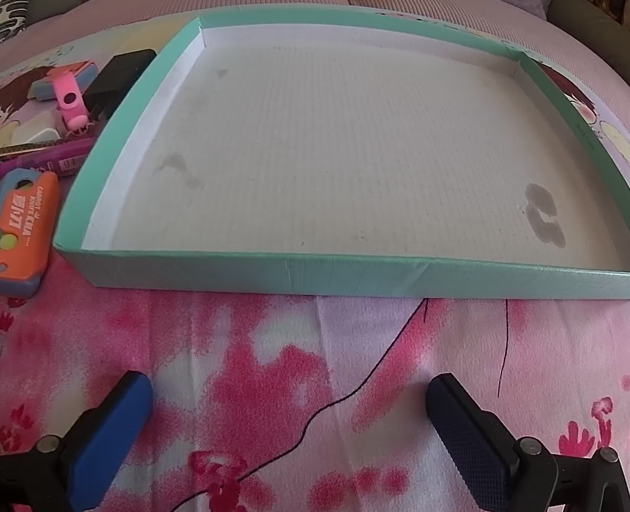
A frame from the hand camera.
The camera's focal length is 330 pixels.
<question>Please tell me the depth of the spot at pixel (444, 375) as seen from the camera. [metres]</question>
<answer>It's roughly 0.098 metres from the lens.</answer>
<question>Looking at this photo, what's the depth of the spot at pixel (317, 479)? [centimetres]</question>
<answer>About 8.6 centimetres from the camera.</answer>
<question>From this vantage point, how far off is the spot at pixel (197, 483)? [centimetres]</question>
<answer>I'd estimate 8.1 centimetres.</answer>
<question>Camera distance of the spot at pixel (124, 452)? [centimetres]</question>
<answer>7.2 centimetres.</answer>
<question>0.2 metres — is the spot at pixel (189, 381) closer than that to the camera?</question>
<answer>yep</answer>
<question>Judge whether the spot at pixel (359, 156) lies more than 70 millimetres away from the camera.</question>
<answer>yep</answer>
